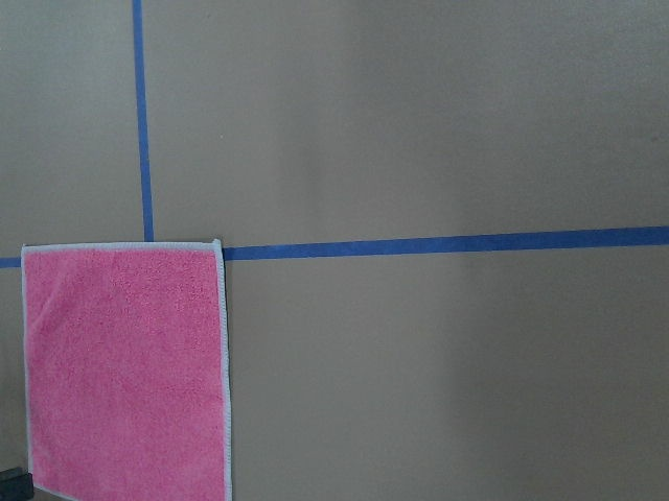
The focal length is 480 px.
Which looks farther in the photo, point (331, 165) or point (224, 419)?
point (224, 419)

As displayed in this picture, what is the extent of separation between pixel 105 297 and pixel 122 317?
0.088 feet

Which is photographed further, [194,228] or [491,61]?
[194,228]

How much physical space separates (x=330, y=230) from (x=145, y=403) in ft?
0.740

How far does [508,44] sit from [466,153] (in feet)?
0.225

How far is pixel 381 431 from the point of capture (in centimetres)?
32.9

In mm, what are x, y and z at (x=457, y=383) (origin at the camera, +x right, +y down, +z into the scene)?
(78, 86, 307)

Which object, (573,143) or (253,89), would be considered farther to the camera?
(253,89)

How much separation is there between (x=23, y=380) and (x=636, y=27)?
582 mm

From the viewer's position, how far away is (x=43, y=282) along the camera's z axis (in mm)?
463

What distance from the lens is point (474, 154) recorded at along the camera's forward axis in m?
0.300

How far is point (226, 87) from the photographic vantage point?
374mm

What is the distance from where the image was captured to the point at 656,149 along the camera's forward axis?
0.260m

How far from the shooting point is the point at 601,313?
0.273 meters

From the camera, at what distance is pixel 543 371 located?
286 mm

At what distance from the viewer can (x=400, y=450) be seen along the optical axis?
1.061 ft

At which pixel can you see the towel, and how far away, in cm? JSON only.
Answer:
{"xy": [125, 364], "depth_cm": 41.9}

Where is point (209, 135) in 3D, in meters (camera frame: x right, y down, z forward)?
(-0.099, -0.090, 0.382)
